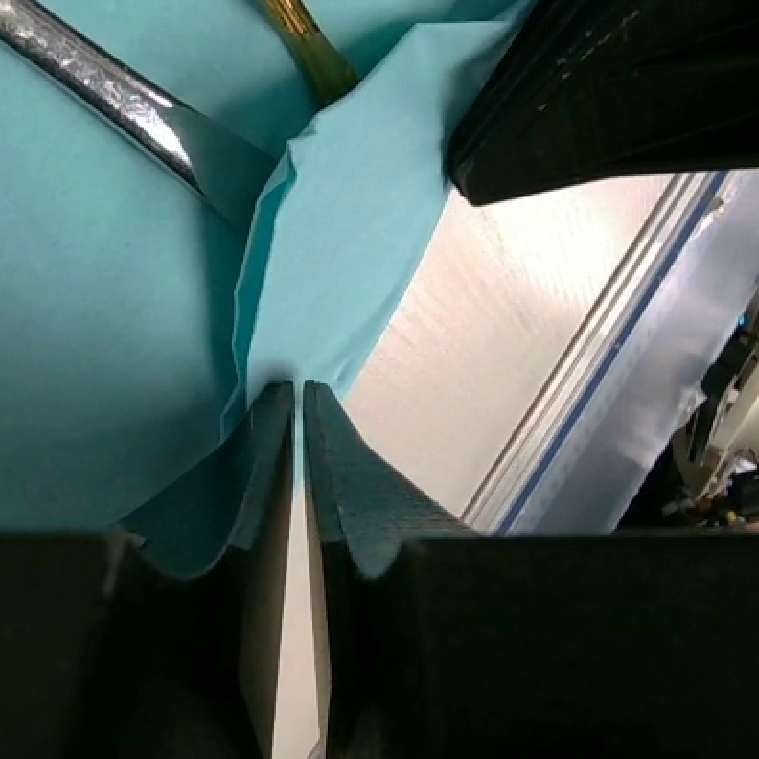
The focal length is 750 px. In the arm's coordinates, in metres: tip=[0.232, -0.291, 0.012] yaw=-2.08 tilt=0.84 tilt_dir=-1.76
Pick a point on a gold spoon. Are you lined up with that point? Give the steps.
Gold spoon: at (332, 77)
Where the gripper would land, going straight down: (291, 397)
Gap right in the picture ≈ 0.008 m
Gap up in the picture ≈ 0.064 m
Picture right, in the arm's axes = (cos(yaw), sin(yaw)) = (cos(-2.08), sin(-2.08)) = (-0.487, -0.873)
Picture up, in the arm's axes = (-sin(yaw), cos(yaw)) = (0.873, -0.487)
Move = gap right × picture right + gap up × picture up = 0.008 × (-0.487, -0.873) + 0.064 × (0.873, -0.487) = (0.052, -0.038) m
Target = tip + move = (0.232, -0.291) + (0.052, -0.038) = (0.284, -0.329) m
Length of the move = √(0.052² + (-0.038)²) = 0.064 m
Lined up (within 0.02 m)? 0.064 ≥ 0.02, so no
